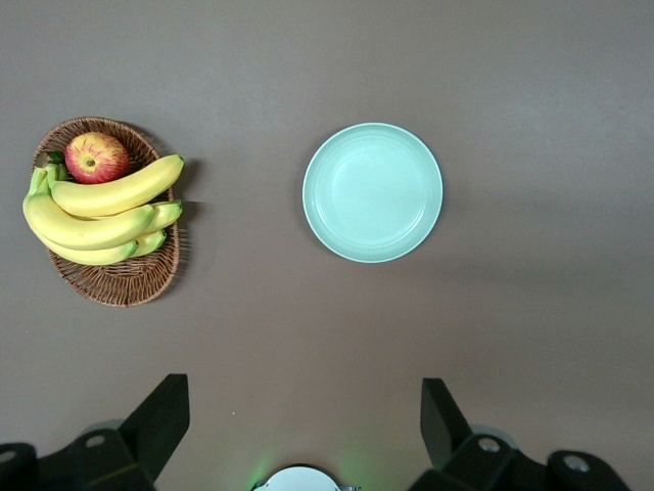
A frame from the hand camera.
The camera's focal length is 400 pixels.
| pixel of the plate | column 374, row 191 |
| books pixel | no books visible |
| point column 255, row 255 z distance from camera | 61.4 cm |
